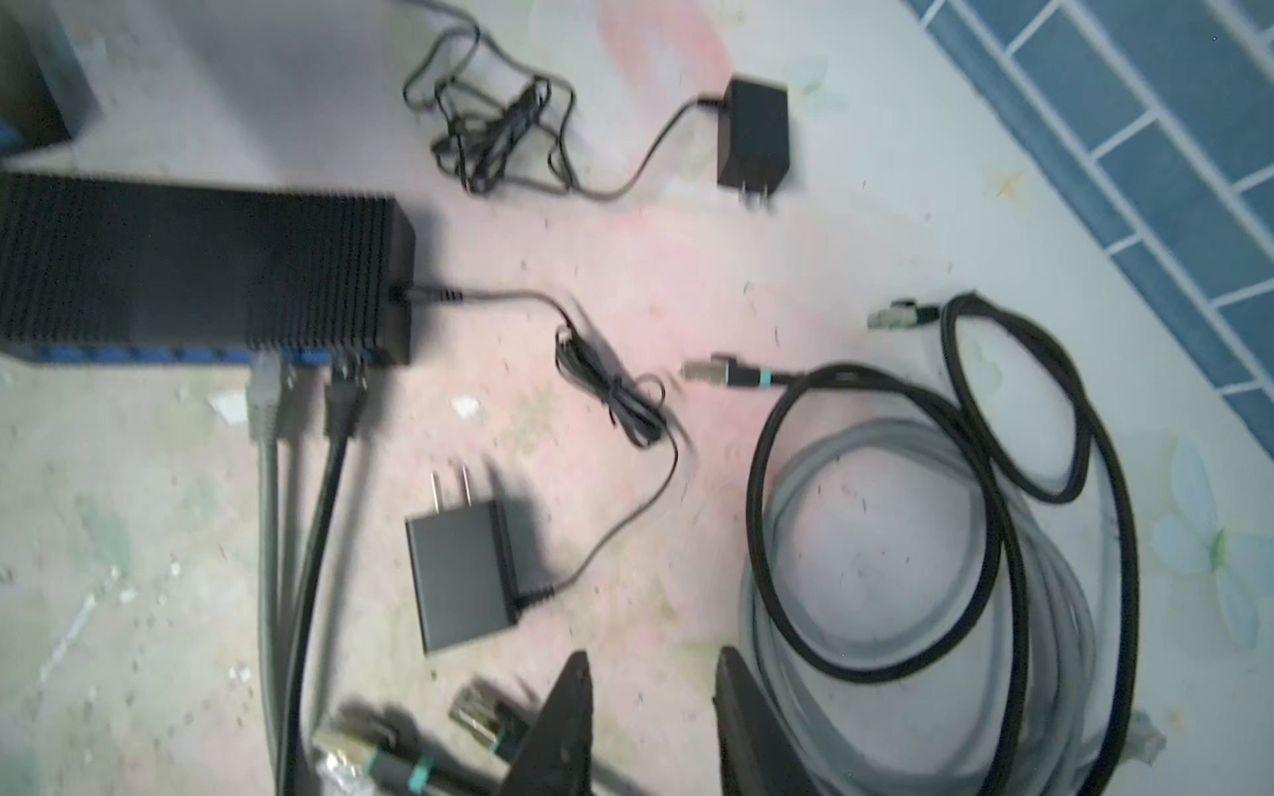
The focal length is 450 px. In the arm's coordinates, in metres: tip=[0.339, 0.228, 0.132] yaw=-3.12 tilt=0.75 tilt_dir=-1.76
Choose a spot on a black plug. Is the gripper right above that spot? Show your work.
Black plug: at (344, 404)
Where the gripper would land: (594, 605)
Error right in the picture ≈ -0.107 m
Error up in the picture ≈ 0.077 m
Picture right, in the arm's axes = (cos(yaw), sin(yaw)) = (cos(-3.12), sin(-3.12)) = (-1.000, -0.022)
Picture up, in the arm's axes = (-sin(yaw), cos(yaw)) = (0.022, -1.000)
Move = error right × picture right + error up × picture up = -0.107 × (-1.000, -0.022) + 0.077 × (0.022, -1.000) = (0.109, -0.075) m
Target = tip + move = (0.339, 0.228) + (0.109, -0.075) = (0.448, 0.153) m
Distance to move = √(0.109² + (-0.075)²) = 0.132 m
Lined up (within 0.02 m)? 0.132 ≥ 0.02, so no
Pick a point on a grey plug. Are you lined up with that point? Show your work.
Grey plug: at (265, 404)
Where the gripper would land: (594, 605)
Error right in the picture ≈ -0.136 m
Error up in the picture ≈ 0.077 m
Picture right, in the arm's axes = (cos(yaw), sin(yaw)) = (cos(-3.12), sin(-3.12)) = (-1.000, -0.022)
Picture up, in the arm's axes = (-sin(yaw), cos(yaw)) = (0.022, -1.000)
Move = error right × picture right + error up × picture up = -0.136 × (-1.000, -0.022) + 0.077 × (0.022, -1.000) = (0.138, -0.074) m
Target = tip + move = (0.339, 0.228) + (0.138, -0.074) = (0.477, 0.154) m
Distance to move = √(0.138² + (-0.074)²) = 0.157 m
Lined up (within 0.02 m)? 0.157 ≥ 0.02, so no
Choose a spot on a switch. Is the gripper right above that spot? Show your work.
Switch: at (192, 269)
Where the gripper would land: (594, 605)
Error right in the picture ≈ -0.164 m
Error up in the picture ≈ 0.124 m
Picture right, in the arm's axes = (cos(yaw), sin(yaw)) = (cos(-3.12), sin(-3.12)) = (-1.000, -0.022)
Picture up, in the arm's axes = (-sin(yaw), cos(yaw)) = (0.022, -1.000)
Move = error right × picture right + error up × picture up = -0.164 × (-1.000, -0.022) + 0.124 × (0.022, -1.000) = (0.167, -0.120) m
Target = tip + move = (0.339, 0.228) + (0.167, -0.120) = (0.506, 0.108) m
Distance to move = √(0.167² + (-0.120)²) = 0.206 m
Lined up (within 0.02 m)? 0.206 ≥ 0.02, so no
